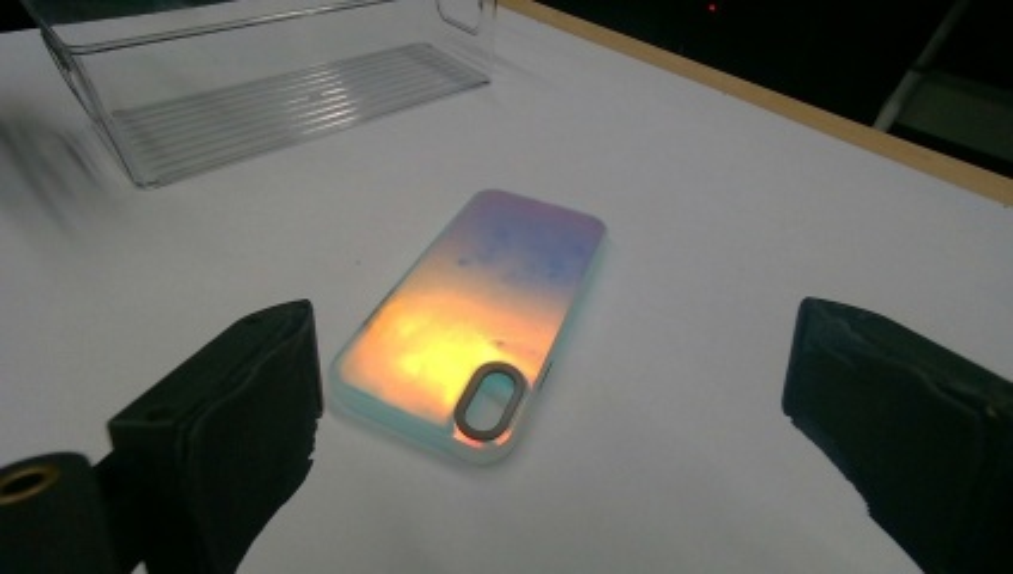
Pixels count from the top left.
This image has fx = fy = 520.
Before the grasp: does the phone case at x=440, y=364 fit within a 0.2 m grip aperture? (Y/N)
Y
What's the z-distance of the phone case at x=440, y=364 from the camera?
The phone case at x=440, y=364 sits 0.200 m from the camera.
